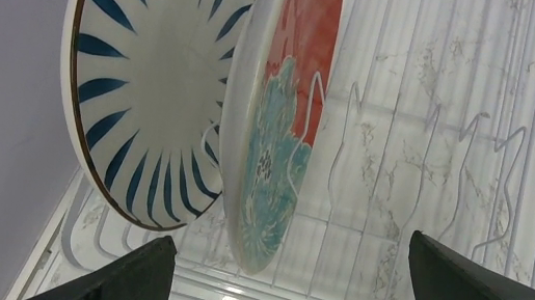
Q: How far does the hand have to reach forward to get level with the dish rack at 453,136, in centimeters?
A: 20.0 centimeters
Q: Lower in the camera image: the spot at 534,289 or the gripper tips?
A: The spot at 534,289
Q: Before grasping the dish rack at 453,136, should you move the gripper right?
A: Yes
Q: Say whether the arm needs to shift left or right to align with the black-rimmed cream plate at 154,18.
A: Left
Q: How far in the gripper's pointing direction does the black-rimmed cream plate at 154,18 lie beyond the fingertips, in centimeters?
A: 14.0 centimeters
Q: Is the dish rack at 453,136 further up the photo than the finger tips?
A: Yes
